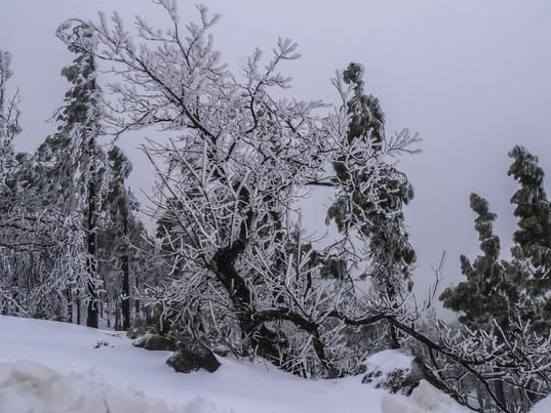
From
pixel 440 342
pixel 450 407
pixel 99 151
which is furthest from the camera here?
pixel 99 151

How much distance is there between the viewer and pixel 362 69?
499 inches

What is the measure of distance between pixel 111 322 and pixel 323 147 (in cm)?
6020

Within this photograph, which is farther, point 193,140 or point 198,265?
point 193,140

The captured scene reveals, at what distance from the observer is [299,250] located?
4.47 m

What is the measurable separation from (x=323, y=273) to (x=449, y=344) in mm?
4857

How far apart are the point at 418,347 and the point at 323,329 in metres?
8.44

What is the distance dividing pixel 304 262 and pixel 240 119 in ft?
7.67

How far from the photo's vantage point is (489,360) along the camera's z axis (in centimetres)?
448

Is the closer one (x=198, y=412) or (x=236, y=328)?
(x=198, y=412)

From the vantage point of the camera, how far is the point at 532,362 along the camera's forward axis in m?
4.27

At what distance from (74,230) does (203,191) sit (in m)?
11.3

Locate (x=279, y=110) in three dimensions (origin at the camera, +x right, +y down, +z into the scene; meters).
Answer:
(0.06, -1.39, 5.54)

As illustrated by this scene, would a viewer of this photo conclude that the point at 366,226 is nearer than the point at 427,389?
No

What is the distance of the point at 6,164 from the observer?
12.2 metres

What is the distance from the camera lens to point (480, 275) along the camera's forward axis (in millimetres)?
18477

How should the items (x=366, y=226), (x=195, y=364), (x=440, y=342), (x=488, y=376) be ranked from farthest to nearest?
(x=366, y=226)
(x=440, y=342)
(x=488, y=376)
(x=195, y=364)

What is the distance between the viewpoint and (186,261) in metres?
5.04

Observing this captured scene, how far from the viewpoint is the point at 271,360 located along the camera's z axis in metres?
5.16

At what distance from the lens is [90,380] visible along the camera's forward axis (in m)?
2.38

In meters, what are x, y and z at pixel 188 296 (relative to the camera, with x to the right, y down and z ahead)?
(-1.13, 1.17, 5.09)

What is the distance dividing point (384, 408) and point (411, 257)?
10585 millimetres

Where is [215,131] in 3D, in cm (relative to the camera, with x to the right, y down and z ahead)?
(-82, -104, 535)
